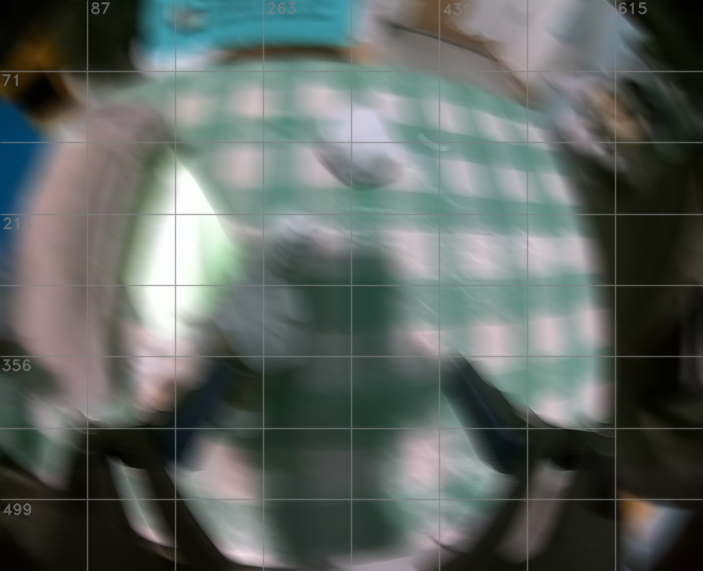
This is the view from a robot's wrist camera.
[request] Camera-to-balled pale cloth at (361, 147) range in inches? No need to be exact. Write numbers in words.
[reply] Six inches
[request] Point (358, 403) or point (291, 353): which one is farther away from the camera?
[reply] Point (358, 403)
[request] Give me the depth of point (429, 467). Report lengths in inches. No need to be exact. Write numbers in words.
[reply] Five inches
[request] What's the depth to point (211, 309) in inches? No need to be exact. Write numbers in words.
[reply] Five inches
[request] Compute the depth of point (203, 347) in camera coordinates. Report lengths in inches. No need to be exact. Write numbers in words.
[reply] Five inches
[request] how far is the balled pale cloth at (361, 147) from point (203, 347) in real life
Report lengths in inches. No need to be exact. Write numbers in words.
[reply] Six inches
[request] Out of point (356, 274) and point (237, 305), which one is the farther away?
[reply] Point (356, 274)
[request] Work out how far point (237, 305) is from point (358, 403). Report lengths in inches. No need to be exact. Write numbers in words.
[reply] Four inches
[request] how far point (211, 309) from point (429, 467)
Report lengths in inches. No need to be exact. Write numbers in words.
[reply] Six inches
